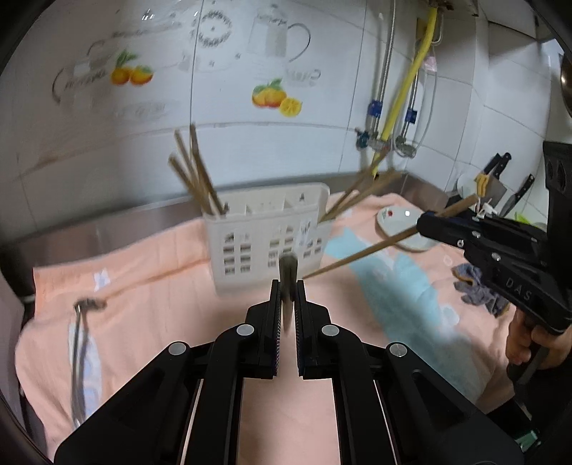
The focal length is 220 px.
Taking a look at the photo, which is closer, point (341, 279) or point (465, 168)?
point (341, 279)

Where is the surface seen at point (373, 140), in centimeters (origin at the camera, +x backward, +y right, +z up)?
(-44.0, 19.2, 20.6)

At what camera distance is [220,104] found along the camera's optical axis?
28.7cm

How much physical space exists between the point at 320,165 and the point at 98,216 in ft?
1.444

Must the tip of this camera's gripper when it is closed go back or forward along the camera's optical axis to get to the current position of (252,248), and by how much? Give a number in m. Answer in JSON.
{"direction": "forward", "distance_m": 0.151}

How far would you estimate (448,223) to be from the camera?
0.420 feet

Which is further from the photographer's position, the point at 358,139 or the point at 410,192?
the point at 410,192

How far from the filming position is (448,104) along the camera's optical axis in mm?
431

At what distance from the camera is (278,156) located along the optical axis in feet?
1.294

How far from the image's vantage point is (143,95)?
0.703 ft

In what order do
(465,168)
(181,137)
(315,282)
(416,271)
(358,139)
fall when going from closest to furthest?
1. (181,137)
2. (315,282)
3. (416,271)
4. (358,139)
5. (465,168)

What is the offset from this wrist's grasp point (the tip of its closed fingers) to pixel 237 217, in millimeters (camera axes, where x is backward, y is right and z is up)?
(-114, -57, 51)

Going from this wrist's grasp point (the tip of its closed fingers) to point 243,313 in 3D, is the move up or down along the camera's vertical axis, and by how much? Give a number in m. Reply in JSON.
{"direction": "down", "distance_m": 0.082}

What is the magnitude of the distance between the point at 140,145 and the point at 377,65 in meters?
0.509

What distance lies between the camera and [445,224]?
13.0 cm

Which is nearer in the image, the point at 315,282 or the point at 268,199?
the point at 268,199

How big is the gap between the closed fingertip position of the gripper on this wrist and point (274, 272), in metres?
0.200

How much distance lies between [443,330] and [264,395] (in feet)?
1.018

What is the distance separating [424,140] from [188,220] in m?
0.682

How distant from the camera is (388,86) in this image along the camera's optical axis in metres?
0.414

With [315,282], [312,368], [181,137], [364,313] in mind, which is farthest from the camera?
[315,282]

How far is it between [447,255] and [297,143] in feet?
1.481

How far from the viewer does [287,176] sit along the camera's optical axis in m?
0.430

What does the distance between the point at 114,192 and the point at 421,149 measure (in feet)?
2.580

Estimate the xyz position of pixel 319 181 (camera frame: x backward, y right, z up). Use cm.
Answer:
(-46.3, 6.9, 10.6)

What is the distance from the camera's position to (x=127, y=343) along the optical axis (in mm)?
208

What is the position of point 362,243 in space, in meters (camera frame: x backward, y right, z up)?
(-0.479, 0.168, -0.026)
